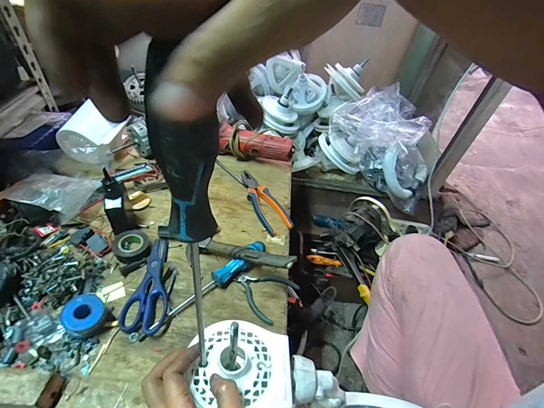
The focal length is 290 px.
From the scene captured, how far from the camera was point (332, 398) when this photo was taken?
0.339 m

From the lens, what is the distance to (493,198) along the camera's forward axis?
133.1cm

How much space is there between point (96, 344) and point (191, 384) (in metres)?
0.220

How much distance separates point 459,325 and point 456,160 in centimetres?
54.3

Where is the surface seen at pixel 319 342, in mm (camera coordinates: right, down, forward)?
(128, 372, 788)

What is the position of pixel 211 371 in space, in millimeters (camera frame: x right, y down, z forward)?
(-64, 175, 305)

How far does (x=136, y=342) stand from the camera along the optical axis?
0.434 m

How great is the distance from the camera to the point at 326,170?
1.018 metres

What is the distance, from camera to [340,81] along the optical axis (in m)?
0.922

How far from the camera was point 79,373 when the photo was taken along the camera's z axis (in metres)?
0.398

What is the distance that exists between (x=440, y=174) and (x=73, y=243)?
97.3cm

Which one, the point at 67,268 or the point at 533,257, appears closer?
the point at 67,268

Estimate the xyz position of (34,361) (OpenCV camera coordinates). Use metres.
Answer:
(-0.328, 0.217, 0.398)

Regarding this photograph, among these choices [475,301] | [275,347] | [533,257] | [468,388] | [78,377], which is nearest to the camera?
[275,347]

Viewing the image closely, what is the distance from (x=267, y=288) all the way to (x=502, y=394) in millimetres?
381

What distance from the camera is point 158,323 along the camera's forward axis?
1.447ft

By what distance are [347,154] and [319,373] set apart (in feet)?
2.302

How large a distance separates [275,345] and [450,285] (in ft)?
1.064

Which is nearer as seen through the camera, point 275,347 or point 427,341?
point 275,347

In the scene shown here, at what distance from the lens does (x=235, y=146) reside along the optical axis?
0.721 m

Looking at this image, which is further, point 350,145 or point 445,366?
point 350,145

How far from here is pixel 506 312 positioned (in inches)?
36.08

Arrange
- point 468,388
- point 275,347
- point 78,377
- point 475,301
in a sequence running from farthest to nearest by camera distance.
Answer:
point 475,301
point 468,388
point 78,377
point 275,347
